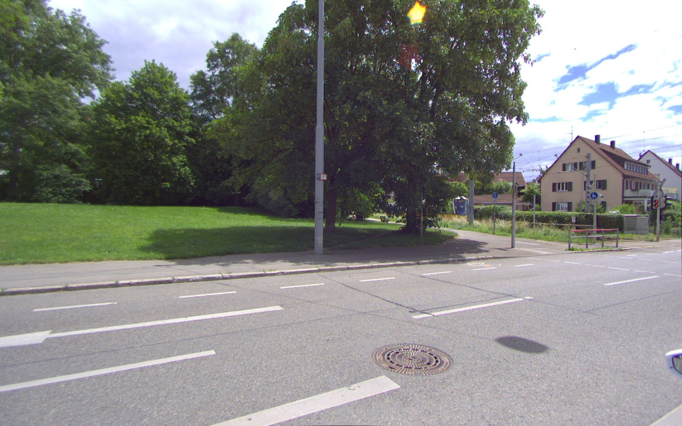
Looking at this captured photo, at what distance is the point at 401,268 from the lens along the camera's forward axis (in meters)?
9.80

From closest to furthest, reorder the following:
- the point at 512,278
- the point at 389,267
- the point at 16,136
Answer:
the point at 512,278
the point at 389,267
the point at 16,136

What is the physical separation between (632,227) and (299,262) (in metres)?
31.4

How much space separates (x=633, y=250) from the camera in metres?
15.9

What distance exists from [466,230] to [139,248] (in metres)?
20.9

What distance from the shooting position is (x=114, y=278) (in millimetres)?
7315

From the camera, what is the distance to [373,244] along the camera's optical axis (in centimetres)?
1481

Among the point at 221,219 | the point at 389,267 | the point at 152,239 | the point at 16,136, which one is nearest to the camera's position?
the point at 389,267

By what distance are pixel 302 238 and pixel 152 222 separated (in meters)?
9.48

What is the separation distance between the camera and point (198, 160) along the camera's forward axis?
36.8 metres

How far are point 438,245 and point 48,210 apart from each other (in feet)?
78.8

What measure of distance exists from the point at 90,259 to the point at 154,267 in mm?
2311

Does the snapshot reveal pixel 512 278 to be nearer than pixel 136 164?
Yes

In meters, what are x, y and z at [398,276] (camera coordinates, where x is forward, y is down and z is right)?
(8.87, 1.48, 1.38)

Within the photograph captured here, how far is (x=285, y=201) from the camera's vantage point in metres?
34.0

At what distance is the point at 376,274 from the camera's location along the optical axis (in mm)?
8803

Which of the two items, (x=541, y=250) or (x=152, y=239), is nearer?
(x=152, y=239)

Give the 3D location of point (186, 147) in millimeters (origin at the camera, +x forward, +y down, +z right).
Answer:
(37106, -6898, -16657)

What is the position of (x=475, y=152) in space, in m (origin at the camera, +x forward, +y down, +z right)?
(14.39, -2.51, 5.43)

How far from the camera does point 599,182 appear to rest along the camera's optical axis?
159 ft

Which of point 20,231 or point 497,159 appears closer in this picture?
point 20,231

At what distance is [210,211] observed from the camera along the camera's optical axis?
3028cm

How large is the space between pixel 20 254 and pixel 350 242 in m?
10.2
